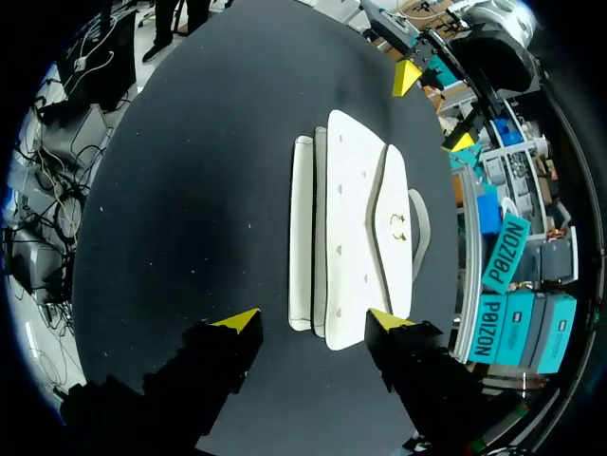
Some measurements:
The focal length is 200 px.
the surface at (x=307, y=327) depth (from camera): 18 centimeters
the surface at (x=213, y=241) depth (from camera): 15 centimeters
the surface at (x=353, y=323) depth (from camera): 15 centimeters
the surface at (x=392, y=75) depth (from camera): 38 centimeters
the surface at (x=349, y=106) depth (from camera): 26 centimeters
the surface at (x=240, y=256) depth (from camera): 16 centimeters
